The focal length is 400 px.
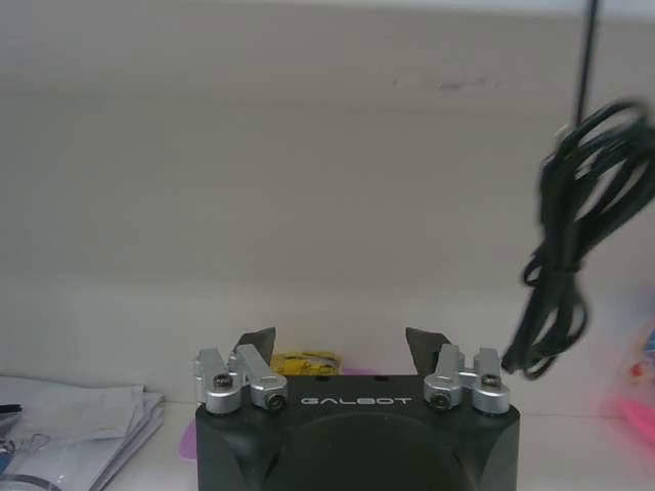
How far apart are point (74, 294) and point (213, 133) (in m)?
0.271

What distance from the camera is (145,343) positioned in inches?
20.29

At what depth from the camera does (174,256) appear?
493 millimetres

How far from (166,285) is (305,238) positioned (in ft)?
0.606

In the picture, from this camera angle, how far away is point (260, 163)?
18.46 inches

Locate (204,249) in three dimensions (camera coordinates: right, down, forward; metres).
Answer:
(-0.145, 0.000, 0.491)

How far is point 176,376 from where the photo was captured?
0.523 metres

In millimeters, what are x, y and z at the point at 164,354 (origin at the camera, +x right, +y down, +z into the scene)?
(-205, 137, 518)

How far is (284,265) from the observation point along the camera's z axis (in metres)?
0.496

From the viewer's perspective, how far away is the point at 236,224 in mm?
484

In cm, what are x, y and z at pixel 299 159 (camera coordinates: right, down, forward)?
(-2.7, -10.5, 46.7)

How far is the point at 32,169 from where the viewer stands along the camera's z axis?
0.471 m

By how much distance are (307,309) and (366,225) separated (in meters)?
0.129

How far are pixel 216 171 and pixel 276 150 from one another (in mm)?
75

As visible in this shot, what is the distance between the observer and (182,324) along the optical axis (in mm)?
511

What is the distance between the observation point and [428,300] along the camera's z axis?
50.3 centimetres

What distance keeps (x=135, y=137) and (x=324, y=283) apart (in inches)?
11.13

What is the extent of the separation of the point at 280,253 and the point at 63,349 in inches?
12.36
